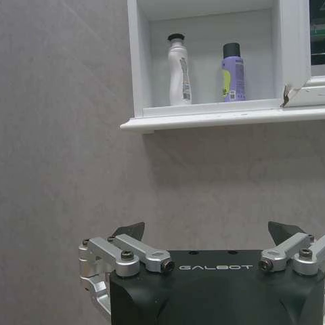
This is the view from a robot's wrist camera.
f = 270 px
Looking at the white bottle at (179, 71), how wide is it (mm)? roughly 28 millimeters
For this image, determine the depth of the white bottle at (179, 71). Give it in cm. roughly 40.4 centimeters
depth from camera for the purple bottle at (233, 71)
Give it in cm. roughly 40.1 centimeters
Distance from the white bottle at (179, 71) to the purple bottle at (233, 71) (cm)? roughly 8.0 centimeters
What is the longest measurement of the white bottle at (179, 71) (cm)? roughly 11.2 centimeters
